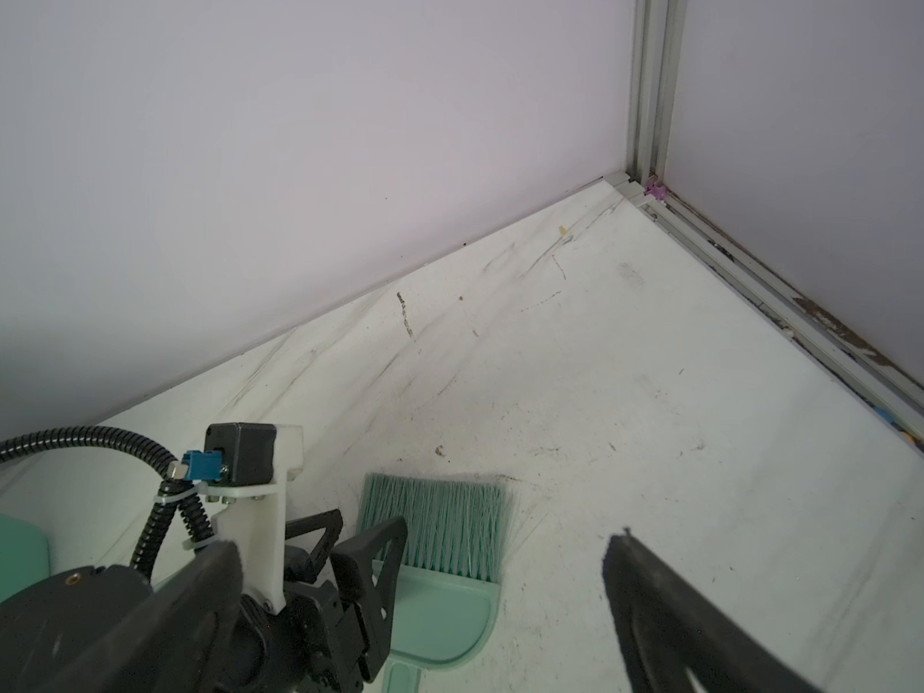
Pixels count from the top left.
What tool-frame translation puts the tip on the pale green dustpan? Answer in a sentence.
Seen from the gripper's frame, the fingertips reach the pale green dustpan by moving 2.2 cm to the right, 19.6 cm down and 10.2 cm forward.
